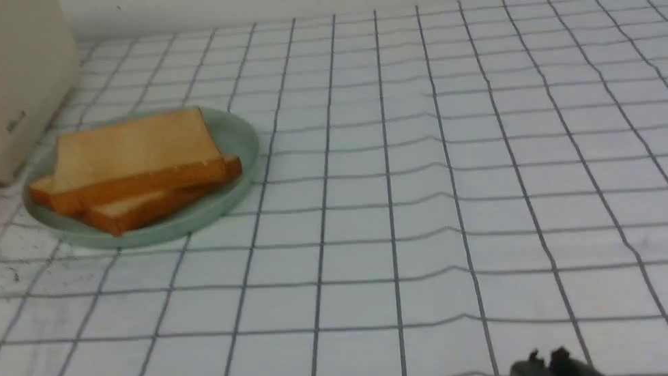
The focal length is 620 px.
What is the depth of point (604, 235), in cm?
38.3
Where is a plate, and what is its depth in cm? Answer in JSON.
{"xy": [232, 132], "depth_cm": 51.9}
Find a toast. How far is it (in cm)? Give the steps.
Location: (135, 157)
Opposite edges: (52, 178), (214, 142)
Apparent size = √((214 - 52)² + (178 - 142)²) = 166 px
Real size ≈ 11.4 cm
Distance from the camera = focal length · real size / apparent size = 620 · 11.4 / 166 = 42.6 cm
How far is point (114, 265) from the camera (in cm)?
42.1
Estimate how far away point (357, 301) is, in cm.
36.5
